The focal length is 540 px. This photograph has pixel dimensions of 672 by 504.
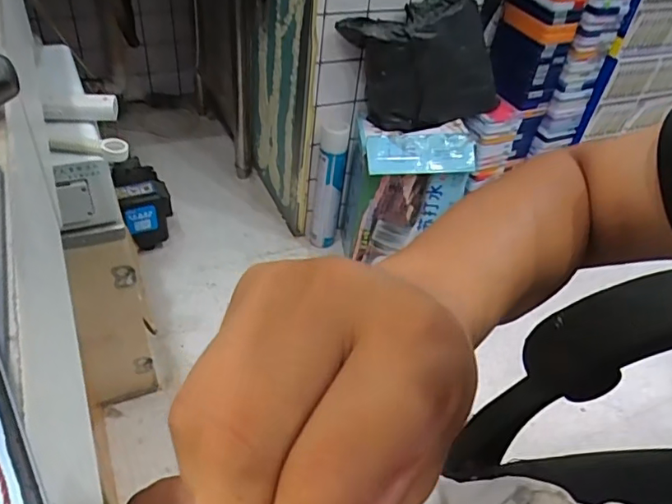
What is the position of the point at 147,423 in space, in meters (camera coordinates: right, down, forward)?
(-0.363, 0.329, 1.025)

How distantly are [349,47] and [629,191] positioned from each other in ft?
3.242

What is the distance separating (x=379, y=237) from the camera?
52.65 inches

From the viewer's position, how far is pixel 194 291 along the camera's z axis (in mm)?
1288

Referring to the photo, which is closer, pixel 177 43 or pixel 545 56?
pixel 545 56

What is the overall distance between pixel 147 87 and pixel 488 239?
2255 millimetres

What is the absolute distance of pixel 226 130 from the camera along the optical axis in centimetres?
215.9

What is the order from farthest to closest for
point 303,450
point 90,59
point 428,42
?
point 90,59 → point 428,42 → point 303,450

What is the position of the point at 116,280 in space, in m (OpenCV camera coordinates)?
(-0.347, 0.045, 0.845)

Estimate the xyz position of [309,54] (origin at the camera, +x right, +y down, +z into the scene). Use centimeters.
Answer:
(-6.3, -47.2, 129.6)

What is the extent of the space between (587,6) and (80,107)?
40.45 inches

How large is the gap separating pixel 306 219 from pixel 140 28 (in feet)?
4.031

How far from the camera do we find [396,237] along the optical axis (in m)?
1.347

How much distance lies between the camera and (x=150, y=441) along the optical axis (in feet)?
3.293

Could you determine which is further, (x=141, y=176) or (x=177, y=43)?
(x=177, y=43)

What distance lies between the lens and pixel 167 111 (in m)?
2.074

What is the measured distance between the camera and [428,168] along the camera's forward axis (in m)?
1.173

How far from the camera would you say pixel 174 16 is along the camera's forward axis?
2061mm

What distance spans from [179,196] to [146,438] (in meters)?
0.727

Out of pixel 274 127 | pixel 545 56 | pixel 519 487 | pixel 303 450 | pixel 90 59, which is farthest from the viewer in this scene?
pixel 90 59

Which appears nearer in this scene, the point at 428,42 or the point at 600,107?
the point at 428,42

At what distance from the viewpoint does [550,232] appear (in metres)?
0.284

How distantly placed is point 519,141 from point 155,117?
4.440 feet
